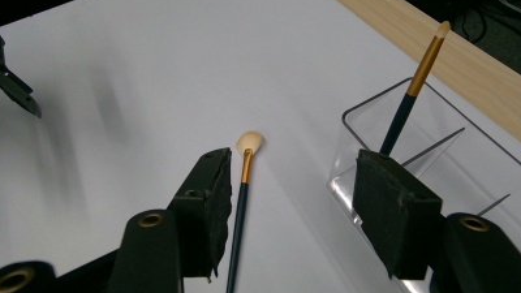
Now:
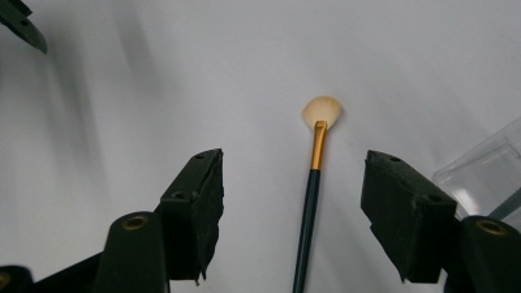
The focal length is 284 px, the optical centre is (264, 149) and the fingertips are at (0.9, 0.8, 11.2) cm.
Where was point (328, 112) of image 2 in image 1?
[253, 142]
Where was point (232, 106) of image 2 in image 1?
[184, 144]
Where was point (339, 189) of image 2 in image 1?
[263, 198]
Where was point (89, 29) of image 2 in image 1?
[72, 94]
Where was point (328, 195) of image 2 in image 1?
[255, 202]
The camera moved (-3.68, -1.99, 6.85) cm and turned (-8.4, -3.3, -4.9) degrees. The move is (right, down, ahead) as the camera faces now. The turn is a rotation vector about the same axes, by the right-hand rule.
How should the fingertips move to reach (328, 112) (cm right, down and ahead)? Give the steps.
Match in image 1: (253, 142)
Lens distortion: small
Without the rotation = (253, 142) rotated by (8.4, 3.3, 4.9) degrees = (272, 100)
Disparity in x = 272 − 328 = -56 px
Pixels from centre = 272 − 264 = 8 px
Depth = (focal length × move right − pixels from centre × move ahead) / disparity = (284 × (-3.68) − 8 × 6.85) / (-56) = (-1045.12 − 54.8) / (-56) = -1099.92 / (-56) = 19.6 cm
Right of the camera = (x − centre x) × depth / focal length = (328 − 264) × 19.6 / 284 = 4.4 cm
Down from the camera = (y − centre y) × depth / focal length = (112 − 149) × 19.6 / 284 = -2.6 cm
From the fingertips = (right, down, depth) − fingertips = (4.4, -2.6, 19.6) − (0.9, 0.8, 11.2) = (3.5, -3.4, 8.4) cm
Is that point where the fingertips would close? no
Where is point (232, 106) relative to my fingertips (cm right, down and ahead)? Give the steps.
Match in image 1: (184, 144)
Lens distortion: small
Without the rotation = (184, 144) rotated by (8.4, 3.3, 4.9) degrees = (203, 96)
Disparity in x = 203 − 232 = -29 px
Pixels from centre = 203 − 264 = -61 px
Depth = (focal length × move right − pixels from centre × move ahead) / disparity = (284 × (-3.68) − (-61) × 6.85) / (-29) = (-1045.12 − (-417.85)) / (-29) = -627.27 / (-29) = 21.6 cm
Right of the camera = (x − centre x) × depth / focal length = (232 − 264) × 21.6 / 284 = -2.4 cm
Down from the camera = (y − centre y) × depth / focal length = (106 − 149) × 21.6 / 284 = -3.3 cm
From the fingertips = (right, down, depth) − fingertips = (-2.4, -3.3, 21.6) − (0.9, 0.8, 11.2) = (-3.3, -4.1, 10.4) cm
Is that point where the fingertips would close? no
